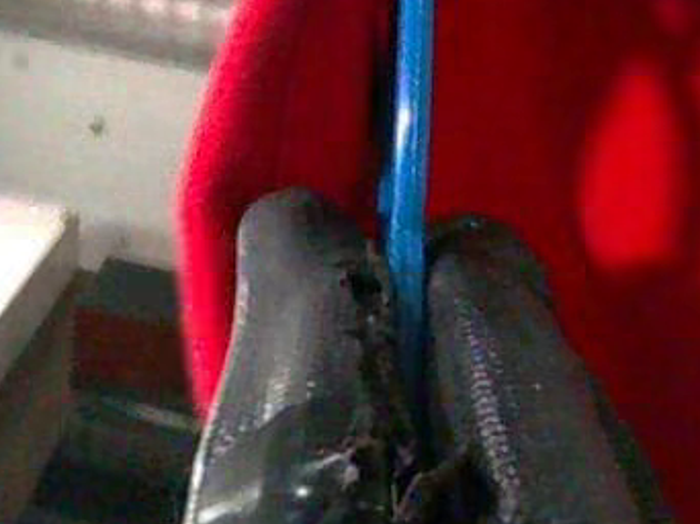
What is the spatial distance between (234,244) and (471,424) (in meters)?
0.042

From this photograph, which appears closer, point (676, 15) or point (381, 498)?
point (381, 498)

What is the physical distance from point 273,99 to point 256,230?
0.73 inches

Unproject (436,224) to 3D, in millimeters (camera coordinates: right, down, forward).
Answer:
(9, -4, 88)

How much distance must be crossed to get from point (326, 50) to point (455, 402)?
49mm

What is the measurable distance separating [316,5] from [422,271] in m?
0.035

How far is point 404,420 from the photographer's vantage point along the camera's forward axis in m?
0.063

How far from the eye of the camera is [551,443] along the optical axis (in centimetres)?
6.2

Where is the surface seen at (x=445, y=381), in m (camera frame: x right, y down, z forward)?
(0.008, 0.010, 0.069)

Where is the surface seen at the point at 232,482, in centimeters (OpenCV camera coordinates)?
(-0.8, 1.5, 6.0)

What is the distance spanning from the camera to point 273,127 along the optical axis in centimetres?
9.5

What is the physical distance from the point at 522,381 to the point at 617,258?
6.2cm

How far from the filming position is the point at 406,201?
8.5 centimetres

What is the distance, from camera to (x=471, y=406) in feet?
0.217

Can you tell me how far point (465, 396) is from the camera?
0.219 ft

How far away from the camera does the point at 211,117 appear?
0.303 feet

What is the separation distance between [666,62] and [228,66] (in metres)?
0.065

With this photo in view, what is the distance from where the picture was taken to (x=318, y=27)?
0.313 ft

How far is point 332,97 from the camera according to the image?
0.101 meters
